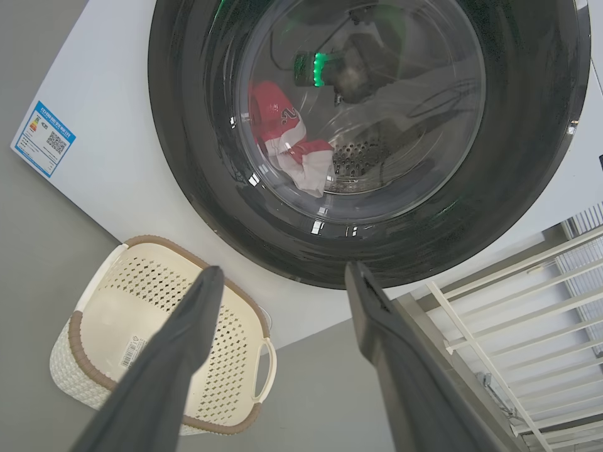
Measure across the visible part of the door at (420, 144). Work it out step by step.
True size ~ 44.3 cm
Edges: (161, 144), (569, 144)
Apparent size = 569 - 161 = 408 px
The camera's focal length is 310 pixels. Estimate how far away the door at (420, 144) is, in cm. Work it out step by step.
Depth = focal length * true size / apparent size = 310 * 44.3 / 408 = 33.7 cm
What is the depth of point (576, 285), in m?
1.227
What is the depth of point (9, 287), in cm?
38.8
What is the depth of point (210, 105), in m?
0.348
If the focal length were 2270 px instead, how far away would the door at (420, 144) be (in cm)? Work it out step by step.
Depth = focal length * true size / apparent size = 2270 * 44.3 / 408 = 246.5 cm
